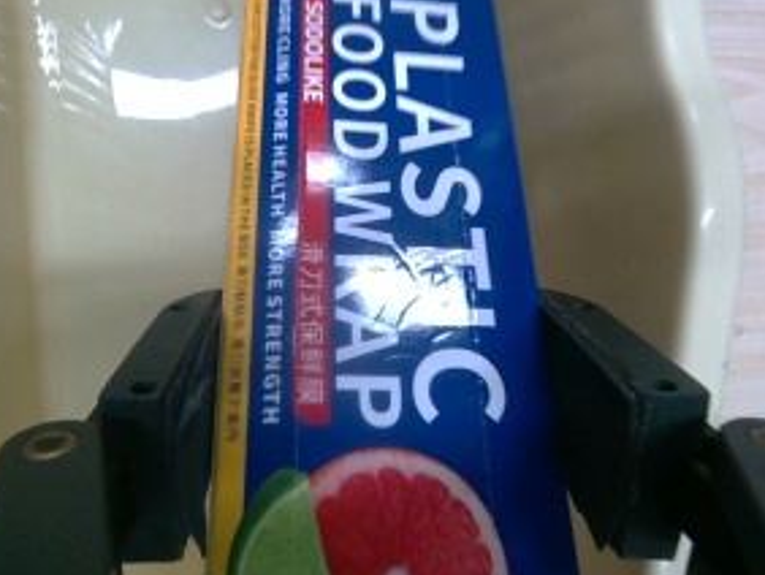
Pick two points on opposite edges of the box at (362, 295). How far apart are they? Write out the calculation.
Physical size ≈ 5.0 cm
Endpoints: (226, 295), (535, 295)
Size in pixels = 535 − 226 = 309 px
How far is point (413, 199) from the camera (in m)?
0.10
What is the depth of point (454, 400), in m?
0.09
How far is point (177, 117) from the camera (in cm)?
21.8
